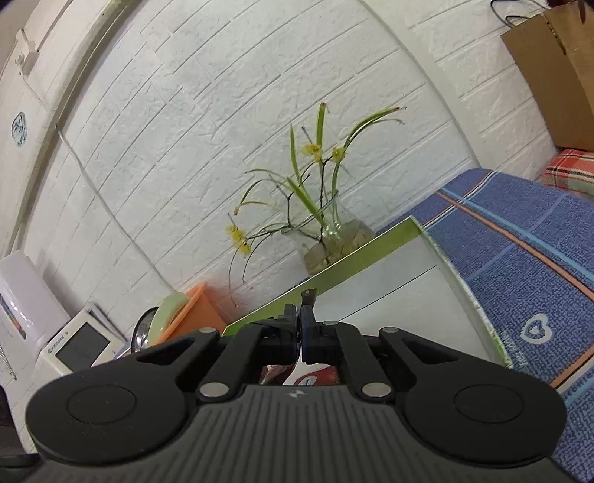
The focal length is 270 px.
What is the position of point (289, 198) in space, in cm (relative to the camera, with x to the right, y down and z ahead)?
(-1.6, -7.5, 47.7)

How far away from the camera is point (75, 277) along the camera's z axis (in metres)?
0.614

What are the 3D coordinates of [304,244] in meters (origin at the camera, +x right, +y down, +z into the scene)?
(0.009, 0.005, 0.387)

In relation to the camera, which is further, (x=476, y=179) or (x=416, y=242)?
(x=476, y=179)

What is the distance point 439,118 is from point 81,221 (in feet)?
2.713

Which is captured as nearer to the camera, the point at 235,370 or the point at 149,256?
the point at 235,370

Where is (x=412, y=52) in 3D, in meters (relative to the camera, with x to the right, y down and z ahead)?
(0.192, -0.316, 0.355)

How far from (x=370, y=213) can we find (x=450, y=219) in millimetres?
158

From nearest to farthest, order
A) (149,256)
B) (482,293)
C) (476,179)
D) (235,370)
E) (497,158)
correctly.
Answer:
(235,370) < (482,293) < (476,179) < (497,158) < (149,256)

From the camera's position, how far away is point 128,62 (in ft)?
1.321

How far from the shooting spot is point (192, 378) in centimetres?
6.4

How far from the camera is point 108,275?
59.2 centimetres

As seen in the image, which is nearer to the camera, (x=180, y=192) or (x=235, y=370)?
(x=235, y=370)

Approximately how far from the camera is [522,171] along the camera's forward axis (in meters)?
0.402

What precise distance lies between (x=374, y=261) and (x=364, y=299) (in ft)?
0.161

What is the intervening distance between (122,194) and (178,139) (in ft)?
0.612

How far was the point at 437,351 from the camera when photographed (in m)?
0.069

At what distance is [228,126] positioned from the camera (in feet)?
1.455

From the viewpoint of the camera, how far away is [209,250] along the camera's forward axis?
1.744ft

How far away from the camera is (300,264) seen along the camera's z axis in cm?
52.2

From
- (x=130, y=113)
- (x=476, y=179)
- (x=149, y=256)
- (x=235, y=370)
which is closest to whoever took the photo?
(x=235, y=370)

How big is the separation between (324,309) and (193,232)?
0.326 metres

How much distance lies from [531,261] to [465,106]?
335 millimetres
